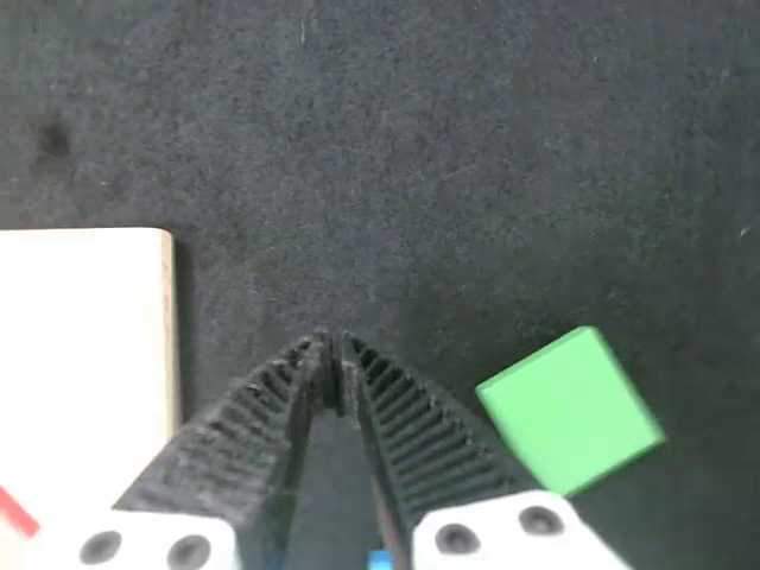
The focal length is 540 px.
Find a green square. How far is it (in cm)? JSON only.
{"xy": [571, 410], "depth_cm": 14.4}
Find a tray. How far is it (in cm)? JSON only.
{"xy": [82, 321], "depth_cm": 15.7}
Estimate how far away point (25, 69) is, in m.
0.163
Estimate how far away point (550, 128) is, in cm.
16.1
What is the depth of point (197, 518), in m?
0.076
